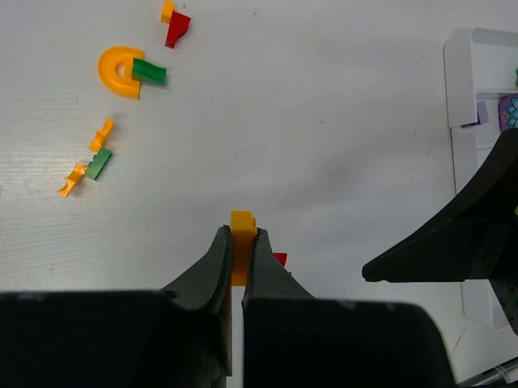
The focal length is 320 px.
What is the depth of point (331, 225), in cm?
40.8
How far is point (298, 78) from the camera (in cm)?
38.8
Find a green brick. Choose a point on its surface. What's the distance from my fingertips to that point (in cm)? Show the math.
Where the fingertips would meet: at (245, 233), depth ≈ 14.9 cm
Green brick: at (95, 166), depth ≈ 29.7 cm
Ahead = object depth − fingertip depth = 29.7 − 14.9 = 14.8 cm
Right of the fingertips ≈ -14.7 cm
Down from the fingertips ≈ -4.6 cm
Total distance = √(ahead² + right² + down²) = √(14.8² + (-14.7)² + (-4.6)²) = 21.4 cm
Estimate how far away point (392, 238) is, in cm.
44.5
